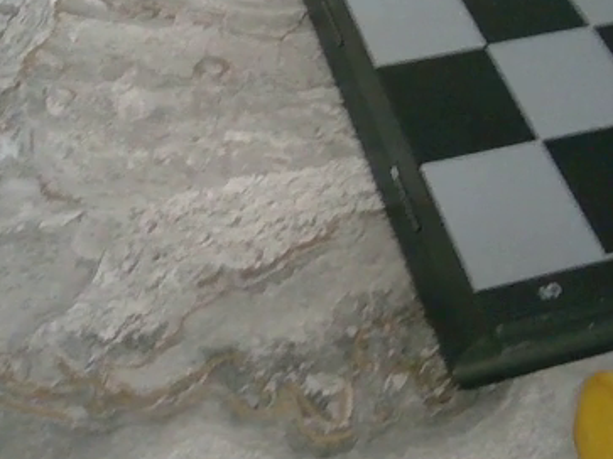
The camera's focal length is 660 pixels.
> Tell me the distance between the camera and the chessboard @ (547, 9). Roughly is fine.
The chessboard @ (547, 9) sits about 24 centimeters away.
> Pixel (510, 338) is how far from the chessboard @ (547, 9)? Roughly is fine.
They're about 12 centimeters apart.
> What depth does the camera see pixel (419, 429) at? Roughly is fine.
Around 21 centimeters.
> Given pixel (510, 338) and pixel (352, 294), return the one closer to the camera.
Pixel (510, 338) is the nearer one.
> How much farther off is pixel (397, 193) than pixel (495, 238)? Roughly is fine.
About 3 centimeters further away.
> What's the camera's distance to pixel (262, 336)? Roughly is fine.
The camera is 22 centimeters from pixel (262, 336).
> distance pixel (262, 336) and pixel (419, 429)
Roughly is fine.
Best guess: 5 centimeters.
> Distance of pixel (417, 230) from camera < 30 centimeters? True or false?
True
